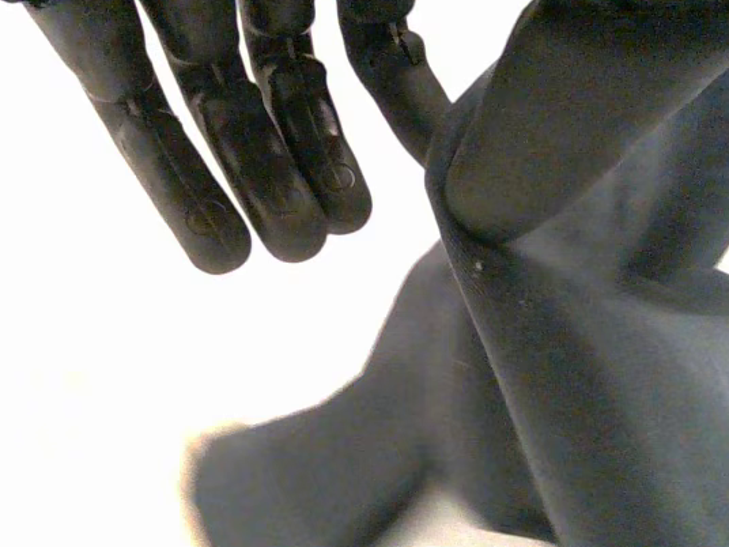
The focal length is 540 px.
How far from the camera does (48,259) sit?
21.22 inches

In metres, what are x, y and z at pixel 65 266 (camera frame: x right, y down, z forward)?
(-0.308, -0.008, 0.542)

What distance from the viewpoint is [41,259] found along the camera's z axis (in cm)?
53.7

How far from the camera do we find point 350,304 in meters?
0.58

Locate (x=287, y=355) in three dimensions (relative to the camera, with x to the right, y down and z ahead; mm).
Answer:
(-80, 86, 557)

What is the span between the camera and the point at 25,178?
0.55m

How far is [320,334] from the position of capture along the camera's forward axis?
0.57 meters

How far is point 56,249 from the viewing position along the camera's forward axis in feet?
1.78

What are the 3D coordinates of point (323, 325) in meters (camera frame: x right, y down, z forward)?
(-0.044, 0.056, 0.571)

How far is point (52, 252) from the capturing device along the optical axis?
1.777 ft

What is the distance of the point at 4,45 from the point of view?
53.3 centimetres

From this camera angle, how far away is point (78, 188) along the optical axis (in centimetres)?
56.0
